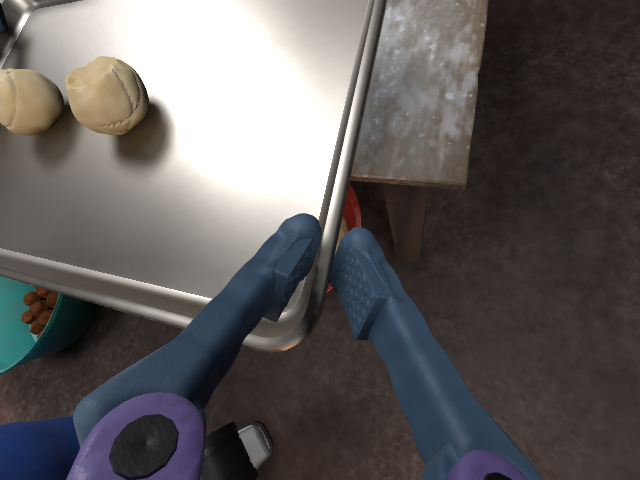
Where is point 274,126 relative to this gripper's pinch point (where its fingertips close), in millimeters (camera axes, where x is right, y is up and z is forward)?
(-30, 71, 44)

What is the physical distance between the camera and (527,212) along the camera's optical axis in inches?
33.31

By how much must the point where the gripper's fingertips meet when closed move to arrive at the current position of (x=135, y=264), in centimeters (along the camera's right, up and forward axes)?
(-11.3, -1.1, 4.5)

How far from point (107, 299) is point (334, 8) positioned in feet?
0.713

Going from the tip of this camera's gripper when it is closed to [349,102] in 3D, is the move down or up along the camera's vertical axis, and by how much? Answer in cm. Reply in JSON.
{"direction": "up", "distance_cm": 8.0}

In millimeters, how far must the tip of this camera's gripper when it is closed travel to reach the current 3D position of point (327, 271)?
12

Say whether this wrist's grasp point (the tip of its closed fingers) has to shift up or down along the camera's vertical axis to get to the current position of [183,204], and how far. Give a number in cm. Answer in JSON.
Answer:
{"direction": "up", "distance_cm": 2.5}

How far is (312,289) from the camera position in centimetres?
12.8

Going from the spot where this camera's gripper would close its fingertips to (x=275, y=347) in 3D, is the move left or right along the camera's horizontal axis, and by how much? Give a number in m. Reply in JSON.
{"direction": "left", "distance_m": 0.021}

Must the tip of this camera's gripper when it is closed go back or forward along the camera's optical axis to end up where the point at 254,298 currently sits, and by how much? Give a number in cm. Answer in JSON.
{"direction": "back", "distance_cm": 4.9}

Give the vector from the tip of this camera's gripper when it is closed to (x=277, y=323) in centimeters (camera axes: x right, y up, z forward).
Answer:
(-2.3, -3.6, 0.7)

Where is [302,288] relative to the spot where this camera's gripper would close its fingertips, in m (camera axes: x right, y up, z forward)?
(-0.011, -0.020, 0.011)

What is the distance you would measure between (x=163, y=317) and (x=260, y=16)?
206 millimetres

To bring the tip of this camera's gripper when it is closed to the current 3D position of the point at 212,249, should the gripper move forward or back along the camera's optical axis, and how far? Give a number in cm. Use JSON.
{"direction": "forward", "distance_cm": 3.2}

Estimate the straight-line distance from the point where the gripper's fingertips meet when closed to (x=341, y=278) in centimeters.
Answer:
1.7

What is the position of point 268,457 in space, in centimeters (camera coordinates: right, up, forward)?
(-14.3, -60.3, 84.0)

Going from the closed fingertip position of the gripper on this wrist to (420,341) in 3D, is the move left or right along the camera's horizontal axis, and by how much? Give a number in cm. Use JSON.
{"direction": "right", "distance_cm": 2.7}

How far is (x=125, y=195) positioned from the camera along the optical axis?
7.84 inches

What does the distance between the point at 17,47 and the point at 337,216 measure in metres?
0.391

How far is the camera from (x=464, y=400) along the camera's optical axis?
0.244ft
